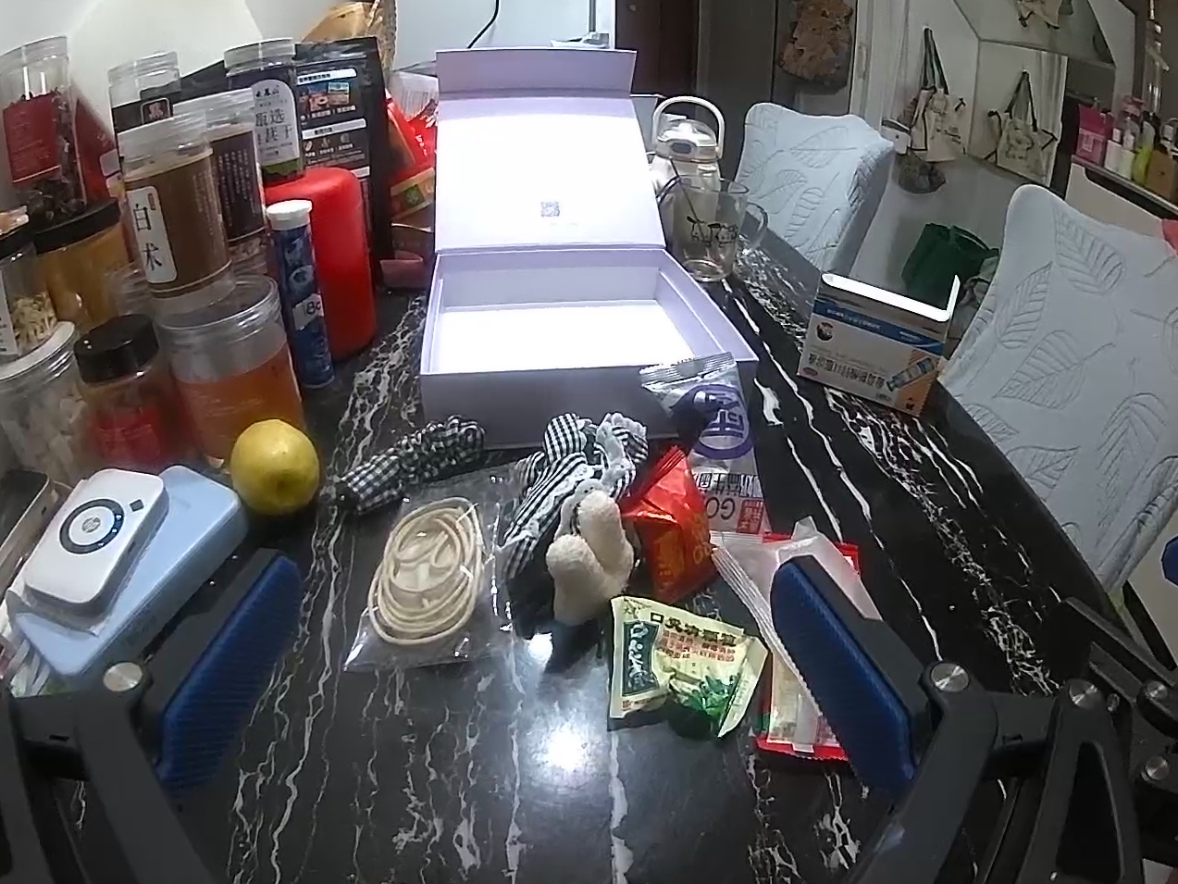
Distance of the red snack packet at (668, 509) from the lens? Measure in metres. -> approx. 0.262 meters
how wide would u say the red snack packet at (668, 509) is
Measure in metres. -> approx. 0.034 meters
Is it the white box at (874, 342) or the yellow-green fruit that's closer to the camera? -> the yellow-green fruit
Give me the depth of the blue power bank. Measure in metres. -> approx. 0.268 meters
